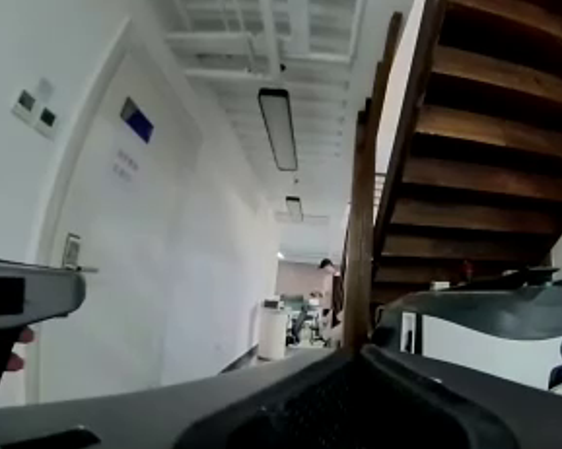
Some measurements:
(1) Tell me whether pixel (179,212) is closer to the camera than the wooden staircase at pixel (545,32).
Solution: no
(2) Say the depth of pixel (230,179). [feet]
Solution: about 10.8 feet
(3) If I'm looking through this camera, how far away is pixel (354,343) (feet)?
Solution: about 5.8 feet
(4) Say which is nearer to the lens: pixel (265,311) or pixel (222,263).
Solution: pixel (222,263)
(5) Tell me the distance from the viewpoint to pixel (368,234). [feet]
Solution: about 6.2 feet
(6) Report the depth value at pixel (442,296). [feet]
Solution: about 2.6 feet
